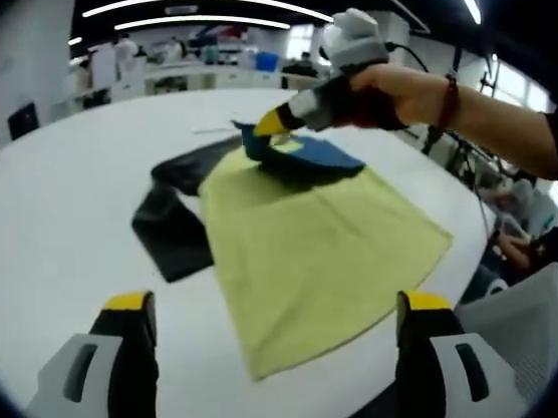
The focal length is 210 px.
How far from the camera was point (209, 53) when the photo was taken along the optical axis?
4295 millimetres

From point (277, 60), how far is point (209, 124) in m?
2.367

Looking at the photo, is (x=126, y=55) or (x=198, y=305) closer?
(x=198, y=305)

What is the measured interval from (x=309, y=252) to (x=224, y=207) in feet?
0.400

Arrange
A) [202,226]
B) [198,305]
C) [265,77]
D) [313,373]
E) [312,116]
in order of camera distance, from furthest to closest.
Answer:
[265,77]
[202,226]
[312,116]
[198,305]
[313,373]

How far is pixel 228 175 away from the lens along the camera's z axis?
1.070ft

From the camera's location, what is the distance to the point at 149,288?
171 mm

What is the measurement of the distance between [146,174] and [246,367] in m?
0.323

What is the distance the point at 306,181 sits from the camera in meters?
0.347

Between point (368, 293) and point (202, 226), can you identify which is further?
point (202, 226)

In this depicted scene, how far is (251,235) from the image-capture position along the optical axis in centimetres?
24.6

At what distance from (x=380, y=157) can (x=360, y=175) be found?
163 mm

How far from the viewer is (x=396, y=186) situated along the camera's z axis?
0.398 m

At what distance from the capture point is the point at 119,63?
1284 mm

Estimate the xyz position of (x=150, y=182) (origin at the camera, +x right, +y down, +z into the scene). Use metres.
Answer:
(-0.205, -0.041, 0.294)

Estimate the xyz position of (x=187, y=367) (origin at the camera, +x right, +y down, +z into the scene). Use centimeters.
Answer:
(-7.3, 12.8, 12.5)

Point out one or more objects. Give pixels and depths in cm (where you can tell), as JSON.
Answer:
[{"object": "garment", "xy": [316, 240], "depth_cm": 25.5}, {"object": "white bench", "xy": [45, 220]}]

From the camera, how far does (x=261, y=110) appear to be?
668 millimetres
